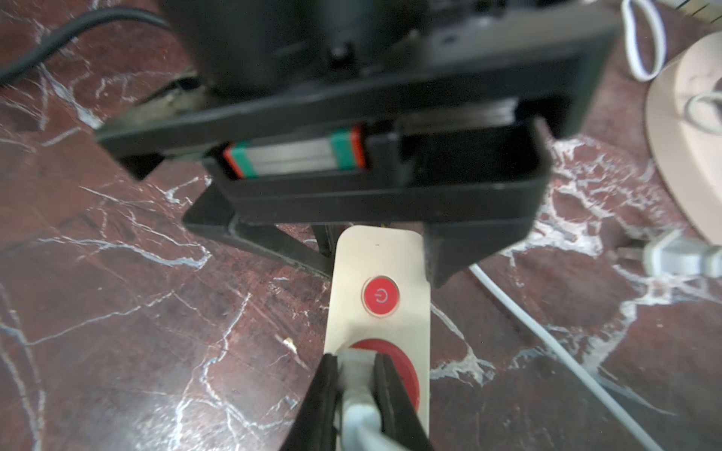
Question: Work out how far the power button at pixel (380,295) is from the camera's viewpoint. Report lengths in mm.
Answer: I'd say 113 millimetres.

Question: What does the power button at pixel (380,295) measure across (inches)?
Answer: 0.6 inches, roughly.

